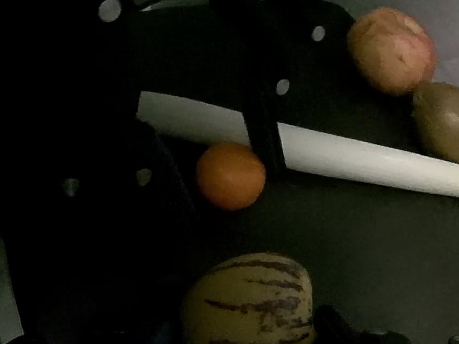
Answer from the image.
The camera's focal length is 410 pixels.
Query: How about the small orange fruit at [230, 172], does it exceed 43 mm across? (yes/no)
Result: No.
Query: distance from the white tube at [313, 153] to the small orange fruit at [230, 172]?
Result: 52 mm.
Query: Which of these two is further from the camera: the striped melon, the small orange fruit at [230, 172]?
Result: The small orange fruit.
